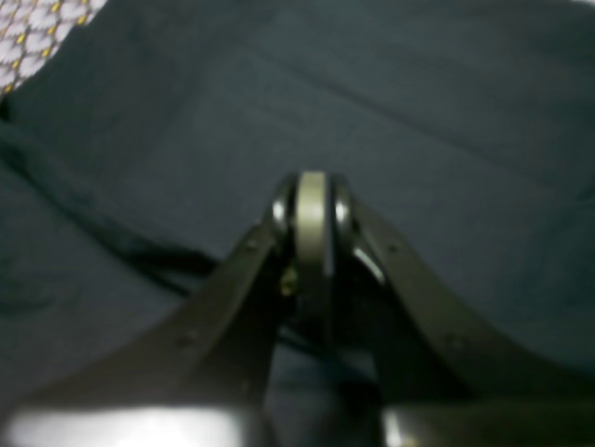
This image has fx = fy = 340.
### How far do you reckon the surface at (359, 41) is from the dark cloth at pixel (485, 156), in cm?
Roughly 11.1 cm in a straight line.

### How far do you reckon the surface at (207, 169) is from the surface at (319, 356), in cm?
Roughly 12.1 cm in a straight line.

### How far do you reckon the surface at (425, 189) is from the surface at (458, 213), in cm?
Roughly 2.0 cm in a straight line.

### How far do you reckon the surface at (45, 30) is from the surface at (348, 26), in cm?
Roughly 25.5 cm in a straight line.

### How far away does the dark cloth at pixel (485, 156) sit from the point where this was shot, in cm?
Somewhere near 16.8 cm.

